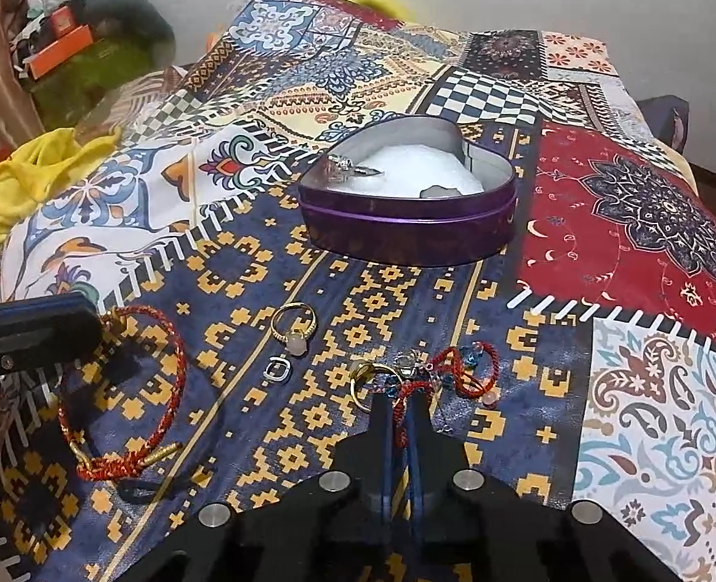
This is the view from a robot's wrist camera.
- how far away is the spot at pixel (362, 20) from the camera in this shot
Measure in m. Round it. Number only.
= 0.58
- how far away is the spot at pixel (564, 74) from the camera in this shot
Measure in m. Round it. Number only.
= 0.48
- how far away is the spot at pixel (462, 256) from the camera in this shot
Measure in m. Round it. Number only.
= 0.16
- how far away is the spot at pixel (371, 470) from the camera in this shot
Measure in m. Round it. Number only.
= 0.08
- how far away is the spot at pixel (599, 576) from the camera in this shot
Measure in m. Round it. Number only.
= 0.04
